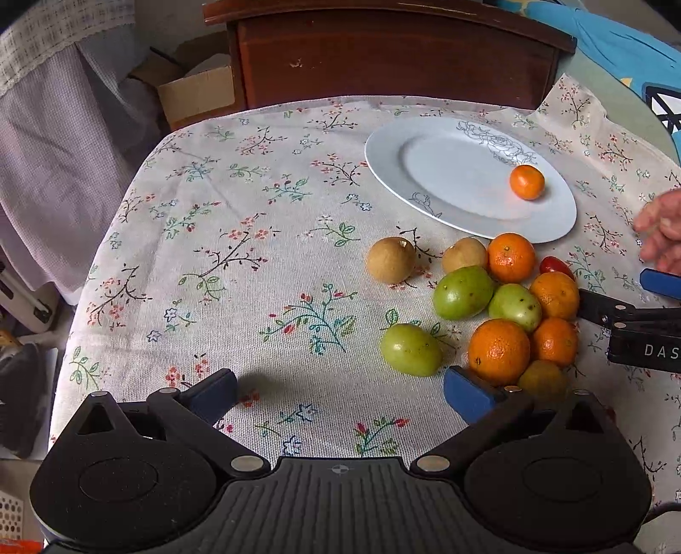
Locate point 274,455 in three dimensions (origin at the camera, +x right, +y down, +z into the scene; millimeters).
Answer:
(-31, 73, 129)

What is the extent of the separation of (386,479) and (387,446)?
86 mm

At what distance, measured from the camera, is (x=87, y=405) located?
0.230 feet

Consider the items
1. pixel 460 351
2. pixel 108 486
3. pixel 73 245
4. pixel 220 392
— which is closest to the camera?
pixel 108 486

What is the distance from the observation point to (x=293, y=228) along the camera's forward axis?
0.221 m

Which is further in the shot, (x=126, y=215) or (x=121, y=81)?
(x=121, y=81)

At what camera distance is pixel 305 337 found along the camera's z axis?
167 millimetres

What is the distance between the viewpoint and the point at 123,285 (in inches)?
7.28

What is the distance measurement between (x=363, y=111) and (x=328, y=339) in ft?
0.935

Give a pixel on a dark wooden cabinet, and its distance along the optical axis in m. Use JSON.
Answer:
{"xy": [392, 56], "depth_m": 0.296}

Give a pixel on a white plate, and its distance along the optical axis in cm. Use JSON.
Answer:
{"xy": [426, 141], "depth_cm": 29.1}

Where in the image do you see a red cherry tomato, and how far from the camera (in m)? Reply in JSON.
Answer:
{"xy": [556, 265], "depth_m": 0.177}

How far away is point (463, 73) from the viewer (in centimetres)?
31.9

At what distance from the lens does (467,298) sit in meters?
0.158

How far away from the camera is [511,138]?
0.960 ft

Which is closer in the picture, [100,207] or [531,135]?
[531,135]

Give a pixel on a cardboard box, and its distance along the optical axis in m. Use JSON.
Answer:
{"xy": [192, 90], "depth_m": 0.377}

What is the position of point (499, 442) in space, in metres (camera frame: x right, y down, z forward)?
(0.040, 0.038, 0.068)

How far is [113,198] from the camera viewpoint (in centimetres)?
39.2

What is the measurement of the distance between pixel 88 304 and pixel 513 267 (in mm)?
287

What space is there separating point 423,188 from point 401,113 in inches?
5.75
